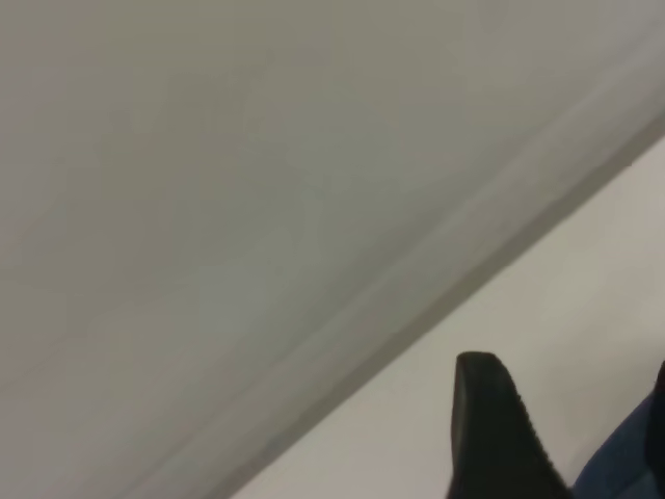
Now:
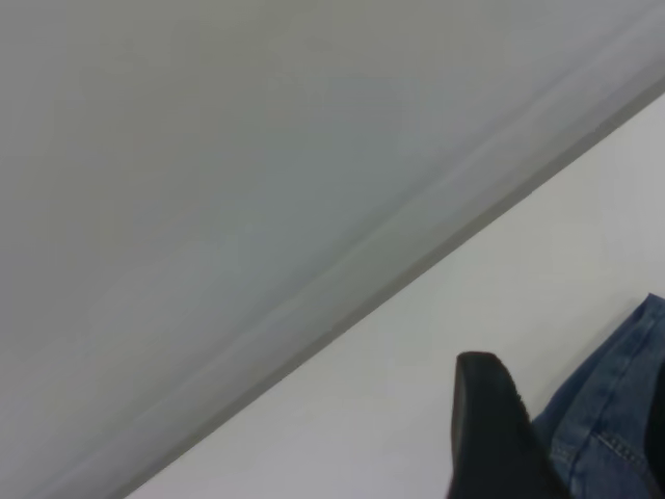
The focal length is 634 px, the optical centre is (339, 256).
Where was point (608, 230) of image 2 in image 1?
[633, 274]
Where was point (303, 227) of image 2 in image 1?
[278, 289]
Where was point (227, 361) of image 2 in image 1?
[198, 443]
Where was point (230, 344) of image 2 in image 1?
[200, 425]
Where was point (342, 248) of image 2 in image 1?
[326, 308]
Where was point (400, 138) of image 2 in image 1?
[387, 182]
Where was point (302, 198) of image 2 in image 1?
[274, 257]
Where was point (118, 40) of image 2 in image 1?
[14, 88]
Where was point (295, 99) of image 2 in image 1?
[255, 146]
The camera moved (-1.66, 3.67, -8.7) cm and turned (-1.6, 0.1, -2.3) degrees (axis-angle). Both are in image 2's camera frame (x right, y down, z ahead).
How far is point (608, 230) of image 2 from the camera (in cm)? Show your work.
In image 1: (633, 274)
Lens distortion: small
With the camera's turn undone = (633, 274) rotated by (1.6, -0.1, 2.3) degrees = (631, 268)
Shift in y = 268 - 230 = 38 px
Pixels from centre = 268 - 256 = 12 px
Depth = (focal length * move down - pixels from centre * move ahead) / shift = (634 * 3.67 - 12 * (-8.7)) / 38 = (2326.78 - (-104.4)) / 38 = 2431.18 / 38 = 64.0 cm
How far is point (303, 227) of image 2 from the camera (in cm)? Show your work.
In image 1: (278, 289)
Lens distortion: small
With the camera's turn undone = (278, 289) rotated by (1.6, -0.1, 2.3) degrees = (276, 269)
Shift in y = 269 - 227 = 42 px
Pixels from centre = 269 - 256 = 13 px
Depth = (focal length * move down - pixels from centre * move ahead) / shift = (634 * 3.67 - 13 * (-8.7)) / 42 = (2326.78 - (-113.1)) / 42 = 2439.88 / 42 = 58.1 cm
